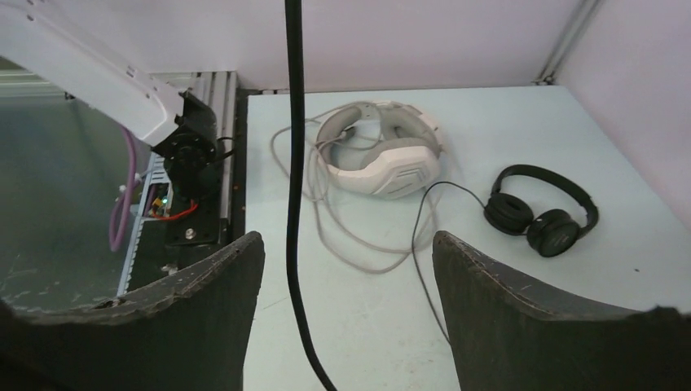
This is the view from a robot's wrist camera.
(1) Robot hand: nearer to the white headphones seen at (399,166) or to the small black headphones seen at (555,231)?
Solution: white headphones
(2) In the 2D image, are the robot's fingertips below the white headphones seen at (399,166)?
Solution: yes
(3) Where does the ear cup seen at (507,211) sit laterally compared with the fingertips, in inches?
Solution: right 9.1
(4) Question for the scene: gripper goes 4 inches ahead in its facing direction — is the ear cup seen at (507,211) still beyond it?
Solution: yes
